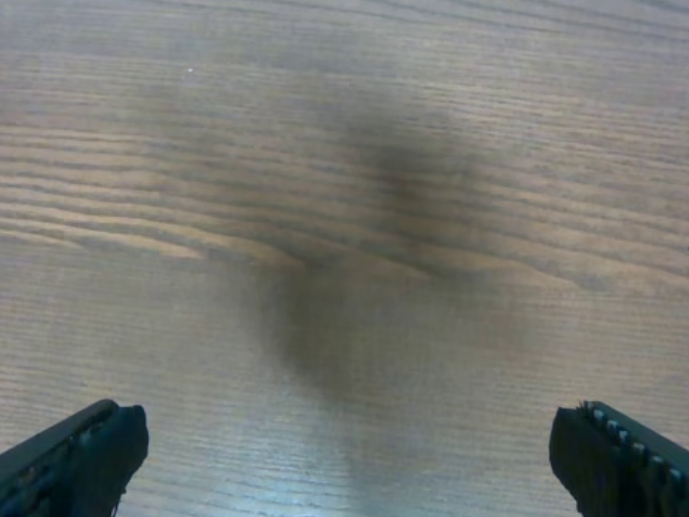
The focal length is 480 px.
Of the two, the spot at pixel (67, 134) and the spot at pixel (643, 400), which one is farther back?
spot at pixel (67, 134)

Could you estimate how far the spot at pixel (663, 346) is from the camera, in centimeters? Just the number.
26.8

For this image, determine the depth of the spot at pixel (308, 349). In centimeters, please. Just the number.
27.2

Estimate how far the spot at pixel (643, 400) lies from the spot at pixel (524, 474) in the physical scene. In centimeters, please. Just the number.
7.9

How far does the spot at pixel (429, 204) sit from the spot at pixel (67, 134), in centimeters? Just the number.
24.3

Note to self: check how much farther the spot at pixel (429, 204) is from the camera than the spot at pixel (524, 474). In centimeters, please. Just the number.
5.1

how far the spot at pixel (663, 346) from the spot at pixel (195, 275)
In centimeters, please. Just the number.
27.3

